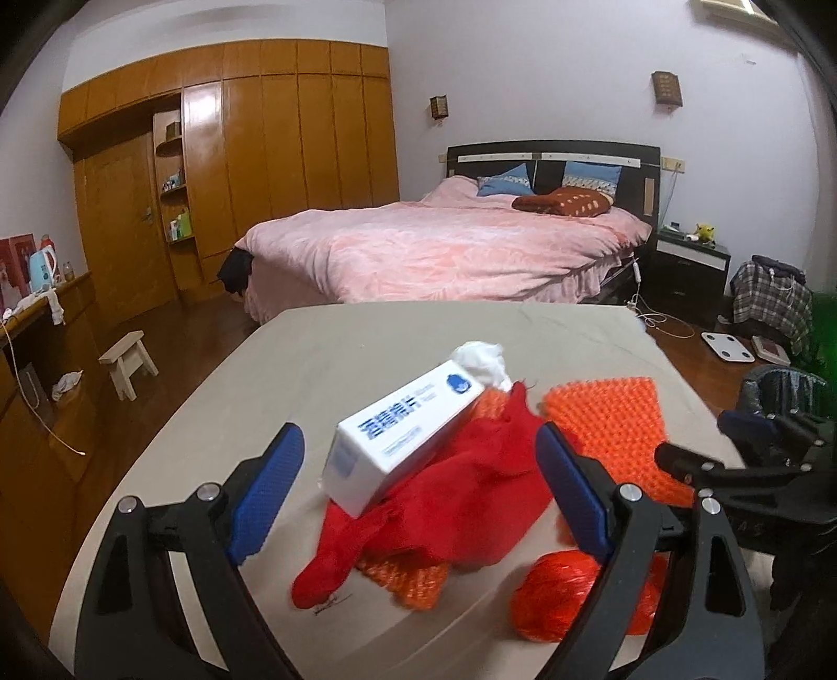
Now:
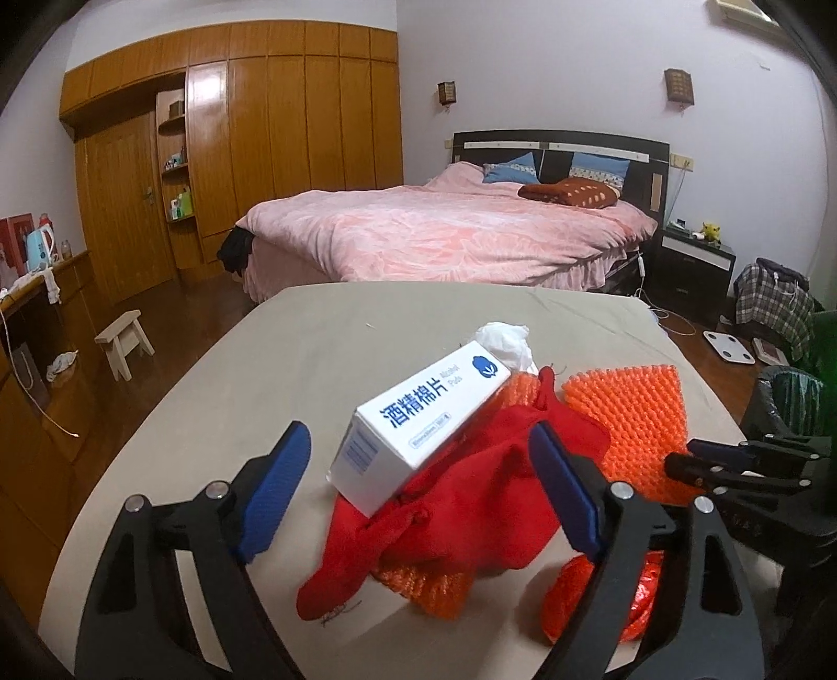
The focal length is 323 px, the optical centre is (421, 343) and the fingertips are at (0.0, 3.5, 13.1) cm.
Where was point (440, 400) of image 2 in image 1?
[413, 415]
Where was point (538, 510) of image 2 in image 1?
[509, 512]
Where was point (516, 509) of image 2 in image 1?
[487, 511]
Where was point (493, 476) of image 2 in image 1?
[462, 482]
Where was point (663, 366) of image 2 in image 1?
[641, 377]
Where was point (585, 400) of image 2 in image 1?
[564, 410]
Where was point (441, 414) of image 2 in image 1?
[413, 427]
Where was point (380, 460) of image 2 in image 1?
[359, 467]
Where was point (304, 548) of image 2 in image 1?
[297, 547]
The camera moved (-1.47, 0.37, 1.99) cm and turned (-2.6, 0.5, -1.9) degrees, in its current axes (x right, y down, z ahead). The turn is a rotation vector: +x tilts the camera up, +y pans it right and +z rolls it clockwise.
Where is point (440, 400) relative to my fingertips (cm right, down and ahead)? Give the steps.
Same point in image 1: (413, 415)
Lens distortion: small
Corrected for the turn = (413, 415) rotated by (2.6, -0.5, 1.9) degrees = (408, 399)
Shift in x = 408 - 440 = -32 px
Pixels from centre = 408 - 421 = -13 px
Depth = (focal length * move right - pixels from centre * move ahead) / shift = (323 * (-1.47) - (-13) * 1.99) / (-32) = (-474.81 - (-25.87)) / (-32) = -448.94 / (-32) = 14.0 cm
Right of the camera = (x - centre x) * depth / focal length = (440 - 421) * 14.0 / 323 = 0.8 cm
Down from the camera = (y - centre y) * depth / focal length = (400 - 343) * 14.0 / 323 = 2.5 cm
From the fingertips = (right, down, depth) - fingertips = (0.8, 2.5, 14.0) - (0.0, 3.5, 13.1) = (0.8, -1.0, 0.9) cm
Between the fingers? maybe
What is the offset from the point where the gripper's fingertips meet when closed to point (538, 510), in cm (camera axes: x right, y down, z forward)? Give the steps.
Same point in image 1: (509, 512)
Lens distortion: too large to triangulate
Depth ≈ 12.5 cm
Right of the camera ≈ 5.3 cm
Down from the camera ≈ 7.6 cm
From the fingertips = (right, down, depth) - fingertips = (5.3, 7.6, 12.5) - (0.0, 3.5, 13.1) = (5.3, 4.1, -0.6) cm
Between the fingers? no
